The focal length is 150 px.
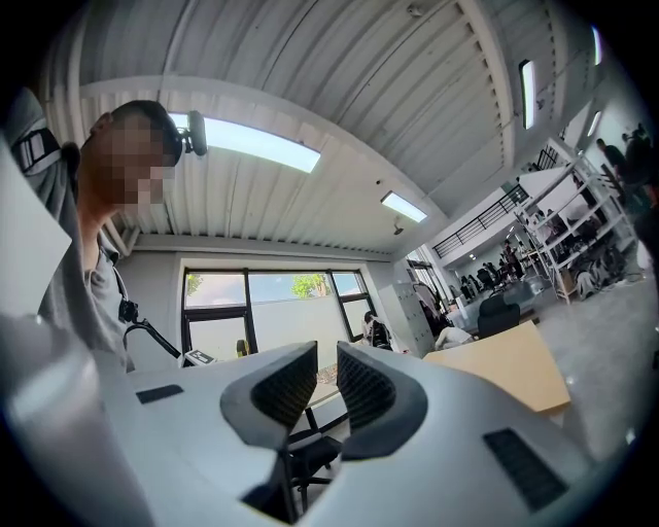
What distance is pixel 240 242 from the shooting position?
2.165 m

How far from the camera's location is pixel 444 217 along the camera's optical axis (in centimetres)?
301.7

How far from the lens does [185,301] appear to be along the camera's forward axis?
1.721 meters

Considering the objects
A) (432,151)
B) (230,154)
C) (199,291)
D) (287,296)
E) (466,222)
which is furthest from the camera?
(466,222)

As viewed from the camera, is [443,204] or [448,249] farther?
[448,249]

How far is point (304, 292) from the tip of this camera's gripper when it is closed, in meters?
2.822

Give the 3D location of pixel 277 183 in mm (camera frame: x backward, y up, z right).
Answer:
(-1610, 921, -593)

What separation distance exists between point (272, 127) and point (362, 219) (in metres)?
2.007

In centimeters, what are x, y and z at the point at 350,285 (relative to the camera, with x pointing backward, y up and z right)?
(-362.1, -50.1, 49.5)

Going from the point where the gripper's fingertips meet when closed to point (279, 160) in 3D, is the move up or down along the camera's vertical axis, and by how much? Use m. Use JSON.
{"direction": "up", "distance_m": 0.874}

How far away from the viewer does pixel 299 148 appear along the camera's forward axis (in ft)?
3.362

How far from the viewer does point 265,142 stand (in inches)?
35.53

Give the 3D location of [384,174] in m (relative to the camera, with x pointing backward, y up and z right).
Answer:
(-1.870, 1.217, 0.743)

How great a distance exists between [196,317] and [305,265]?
1973 millimetres

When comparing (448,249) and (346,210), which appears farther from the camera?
(448,249)

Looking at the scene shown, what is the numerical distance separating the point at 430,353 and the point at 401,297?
179.5 cm

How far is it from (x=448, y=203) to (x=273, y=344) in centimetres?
429.7

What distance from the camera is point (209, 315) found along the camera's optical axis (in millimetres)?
1832

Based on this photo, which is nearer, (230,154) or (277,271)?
(230,154)

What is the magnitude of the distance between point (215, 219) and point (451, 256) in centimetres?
724.6

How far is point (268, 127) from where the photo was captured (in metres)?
1.048

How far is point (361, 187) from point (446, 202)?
2157mm

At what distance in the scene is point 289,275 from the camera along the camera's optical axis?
2856mm

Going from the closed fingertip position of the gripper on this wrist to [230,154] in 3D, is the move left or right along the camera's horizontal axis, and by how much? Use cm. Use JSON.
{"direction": "left", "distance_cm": 93.3}

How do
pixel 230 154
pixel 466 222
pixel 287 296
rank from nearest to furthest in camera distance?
pixel 230 154 < pixel 287 296 < pixel 466 222

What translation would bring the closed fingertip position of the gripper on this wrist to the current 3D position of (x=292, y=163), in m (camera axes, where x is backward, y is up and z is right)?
(-1.012, 0.878, -0.291)

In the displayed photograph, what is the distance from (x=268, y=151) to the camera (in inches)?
38.27
